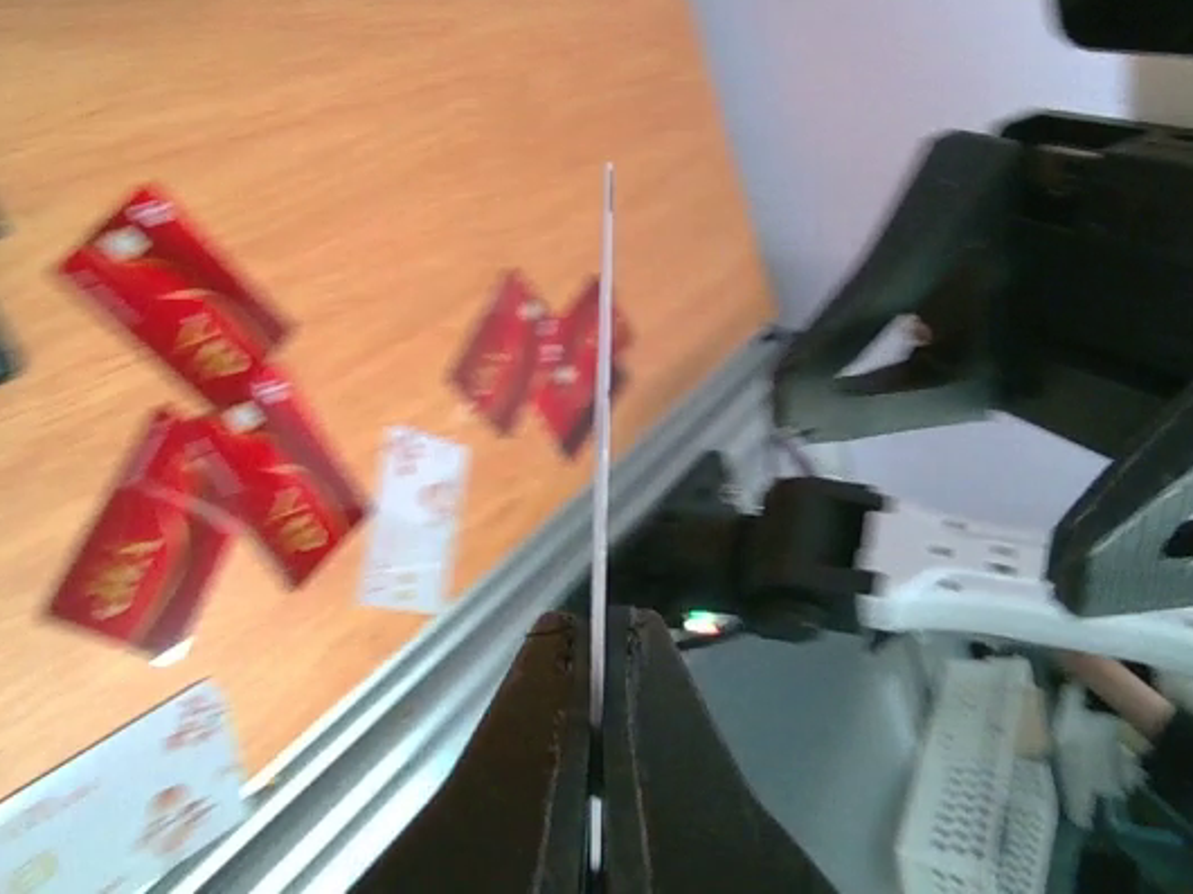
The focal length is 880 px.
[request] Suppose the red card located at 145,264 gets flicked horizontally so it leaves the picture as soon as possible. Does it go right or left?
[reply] Left.
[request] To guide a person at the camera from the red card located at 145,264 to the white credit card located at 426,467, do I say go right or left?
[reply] Right.
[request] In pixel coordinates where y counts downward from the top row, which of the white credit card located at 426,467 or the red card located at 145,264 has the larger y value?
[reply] The white credit card.
